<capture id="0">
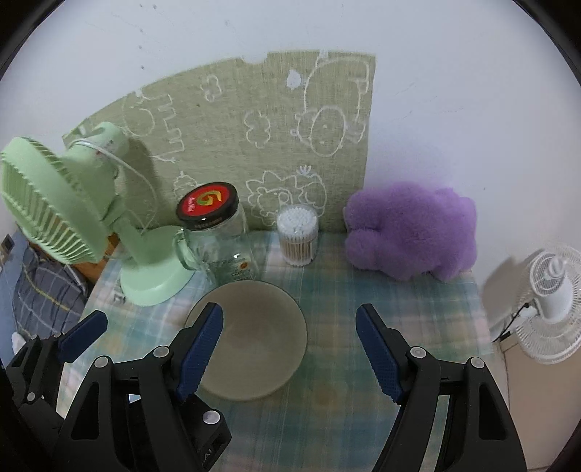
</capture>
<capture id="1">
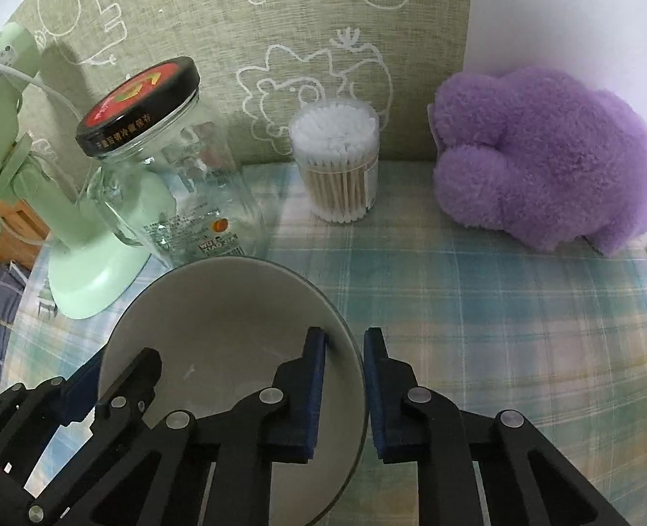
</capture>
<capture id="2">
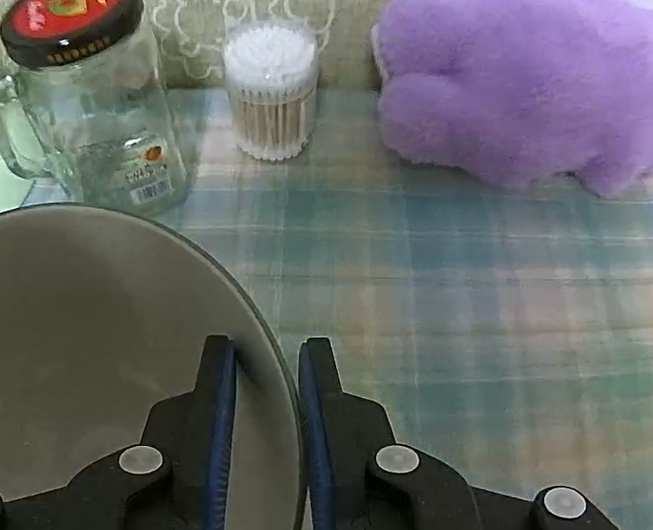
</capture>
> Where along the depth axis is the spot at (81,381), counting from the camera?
About 0.148 meters.
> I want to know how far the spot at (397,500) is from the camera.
Approximately 0.077 meters.
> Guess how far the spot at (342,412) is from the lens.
Looks like 0.095 meters.
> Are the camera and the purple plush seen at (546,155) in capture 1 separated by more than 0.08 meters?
Yes.
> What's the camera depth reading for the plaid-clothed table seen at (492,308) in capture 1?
About 0.171 meters.
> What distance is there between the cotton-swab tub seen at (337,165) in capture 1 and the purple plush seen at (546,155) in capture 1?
Somewhere around 0.135 meters.
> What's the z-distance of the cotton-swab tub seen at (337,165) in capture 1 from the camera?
0.171 meters, roughly.
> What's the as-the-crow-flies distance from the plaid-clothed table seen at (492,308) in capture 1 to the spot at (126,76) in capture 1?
About 0.350 meters apart.
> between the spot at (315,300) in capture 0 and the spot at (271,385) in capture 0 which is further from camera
The spot at (315,300) in capture 0 lies farther out.
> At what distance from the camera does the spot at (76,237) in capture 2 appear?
Close to 0.127 meters.
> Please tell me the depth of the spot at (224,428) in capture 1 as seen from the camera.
0.070 meters, roughly.
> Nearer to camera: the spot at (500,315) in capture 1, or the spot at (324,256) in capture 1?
The spot at (500,315) in capture 1, by the look of it.
